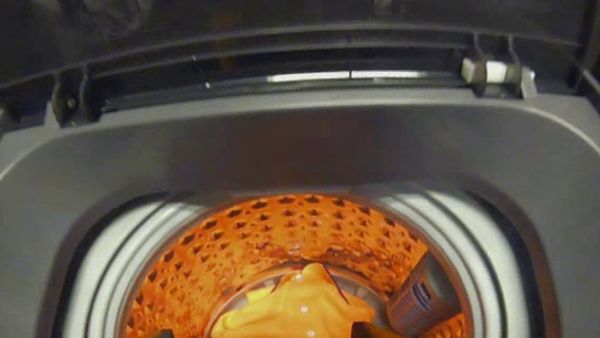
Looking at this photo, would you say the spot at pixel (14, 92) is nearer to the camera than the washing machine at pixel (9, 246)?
nope
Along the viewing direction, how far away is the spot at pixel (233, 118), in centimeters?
15.2cm or so.
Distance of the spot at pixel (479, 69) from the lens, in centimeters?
Roughly 14.7cm from the viewpoint.
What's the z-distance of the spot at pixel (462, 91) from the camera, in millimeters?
About 151mm.
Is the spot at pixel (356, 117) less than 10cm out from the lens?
nope
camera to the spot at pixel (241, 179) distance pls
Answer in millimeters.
That's 184mm.
